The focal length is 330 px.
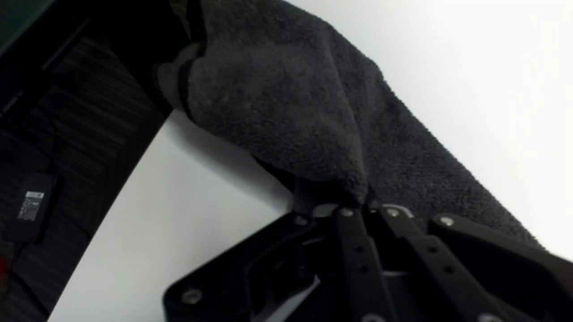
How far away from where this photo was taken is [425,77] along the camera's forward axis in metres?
0.220

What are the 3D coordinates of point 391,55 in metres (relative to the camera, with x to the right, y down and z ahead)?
(0.071, -0.074, 0.226)

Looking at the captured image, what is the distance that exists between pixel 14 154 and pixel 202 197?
1187 millimetres

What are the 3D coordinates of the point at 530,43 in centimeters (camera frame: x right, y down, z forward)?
(16.9, -8.3, 23.0)

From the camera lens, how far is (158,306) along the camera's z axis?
0.260 ft

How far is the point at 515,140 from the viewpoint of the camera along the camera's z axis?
0.204 m

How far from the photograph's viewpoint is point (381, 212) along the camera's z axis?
128 millimetres

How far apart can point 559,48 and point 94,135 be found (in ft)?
3.823

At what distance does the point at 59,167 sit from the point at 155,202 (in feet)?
3.466

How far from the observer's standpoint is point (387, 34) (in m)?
0.232

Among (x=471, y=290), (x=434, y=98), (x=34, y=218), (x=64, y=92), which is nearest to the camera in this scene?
(x=471, y=290)

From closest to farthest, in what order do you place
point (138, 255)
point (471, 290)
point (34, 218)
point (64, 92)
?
point (471, 290) → point (138, 255) → point (34, 218) → point (64, 92)

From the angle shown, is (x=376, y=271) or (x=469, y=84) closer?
(x=376, y=271)

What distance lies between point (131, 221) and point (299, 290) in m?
0.113

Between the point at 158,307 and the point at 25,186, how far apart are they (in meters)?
1.209

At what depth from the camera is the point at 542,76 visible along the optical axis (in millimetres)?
220

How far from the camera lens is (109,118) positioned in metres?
1.080

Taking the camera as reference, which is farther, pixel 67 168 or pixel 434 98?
pixel 67 168

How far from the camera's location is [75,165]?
3.382 ft

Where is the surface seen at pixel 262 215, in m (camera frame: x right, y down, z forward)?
(-0.014, 0.030, 0.187)

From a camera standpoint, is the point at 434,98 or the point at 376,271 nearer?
the point at 376,271

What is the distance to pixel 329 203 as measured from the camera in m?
0.158

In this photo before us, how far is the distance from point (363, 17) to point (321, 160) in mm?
144
